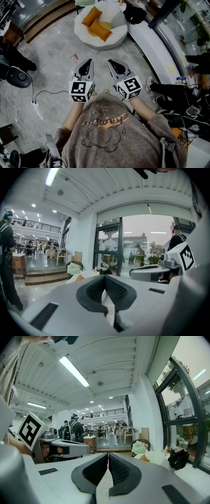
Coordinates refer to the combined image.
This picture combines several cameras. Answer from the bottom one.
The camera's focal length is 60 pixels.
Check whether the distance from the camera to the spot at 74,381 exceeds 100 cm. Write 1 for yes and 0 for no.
1
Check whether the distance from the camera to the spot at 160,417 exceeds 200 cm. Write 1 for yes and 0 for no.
0
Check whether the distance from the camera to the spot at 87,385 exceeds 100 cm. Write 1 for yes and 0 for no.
1
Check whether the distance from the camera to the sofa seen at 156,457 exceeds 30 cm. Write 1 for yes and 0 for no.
1
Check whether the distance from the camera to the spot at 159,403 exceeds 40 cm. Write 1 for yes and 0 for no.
1
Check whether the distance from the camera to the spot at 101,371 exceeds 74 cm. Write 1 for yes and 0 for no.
1
